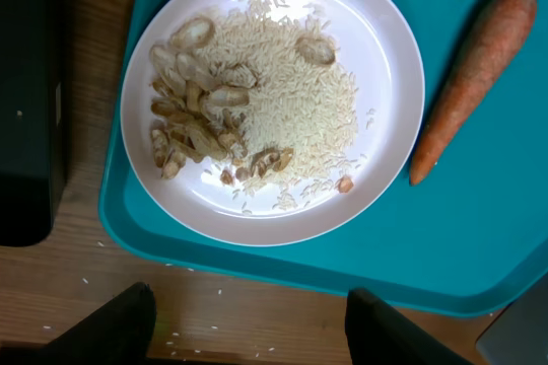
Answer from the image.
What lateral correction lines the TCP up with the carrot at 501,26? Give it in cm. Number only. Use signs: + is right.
13.9

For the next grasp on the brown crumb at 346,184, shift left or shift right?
right

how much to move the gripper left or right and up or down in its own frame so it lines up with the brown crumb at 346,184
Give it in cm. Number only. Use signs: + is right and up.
7.2, -3.7

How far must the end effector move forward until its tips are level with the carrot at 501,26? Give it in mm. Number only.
130

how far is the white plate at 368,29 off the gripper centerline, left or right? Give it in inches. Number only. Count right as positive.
2.7

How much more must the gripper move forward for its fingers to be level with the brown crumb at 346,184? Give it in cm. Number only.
15.2

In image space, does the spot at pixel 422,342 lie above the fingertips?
No

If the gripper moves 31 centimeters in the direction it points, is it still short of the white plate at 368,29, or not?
No

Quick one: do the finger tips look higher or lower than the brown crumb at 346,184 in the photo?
Lower

